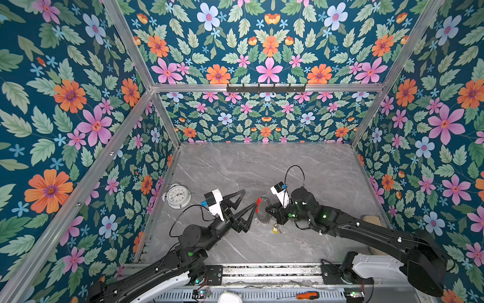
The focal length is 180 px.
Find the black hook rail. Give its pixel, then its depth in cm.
(243, 89), 94.0 cm
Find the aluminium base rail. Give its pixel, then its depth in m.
(298, 274), 0.767 m
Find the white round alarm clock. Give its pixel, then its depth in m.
(177, 196), 0.945 m
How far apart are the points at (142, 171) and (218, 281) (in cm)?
62.3
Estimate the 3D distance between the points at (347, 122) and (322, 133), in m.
0.16
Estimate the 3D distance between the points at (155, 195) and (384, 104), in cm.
134.0
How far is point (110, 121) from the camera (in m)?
0.72
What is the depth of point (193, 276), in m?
0.63
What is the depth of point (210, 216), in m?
0.56
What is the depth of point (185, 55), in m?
0.84
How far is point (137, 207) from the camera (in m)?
0.88
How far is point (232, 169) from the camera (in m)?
1.10
